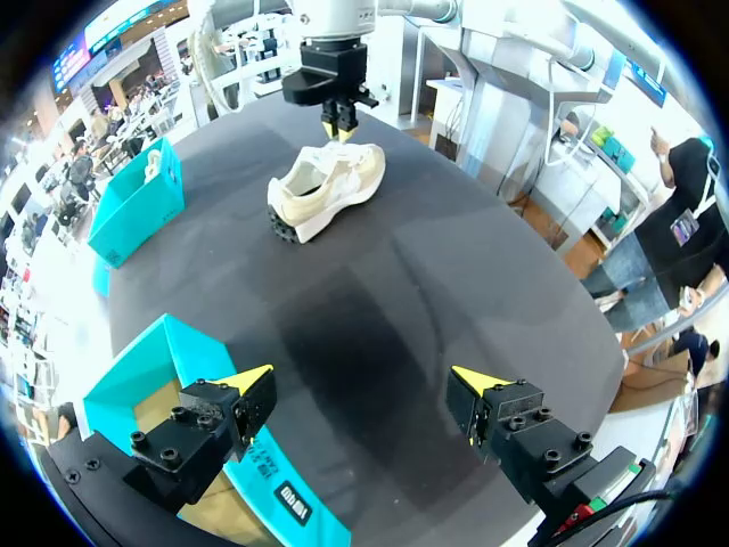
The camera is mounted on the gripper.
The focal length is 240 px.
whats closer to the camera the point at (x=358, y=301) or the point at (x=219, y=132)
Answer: the point at (x=358, y=301)
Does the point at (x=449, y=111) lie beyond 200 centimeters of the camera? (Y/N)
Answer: N
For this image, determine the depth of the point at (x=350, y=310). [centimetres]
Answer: approx. 36.6 centimeters
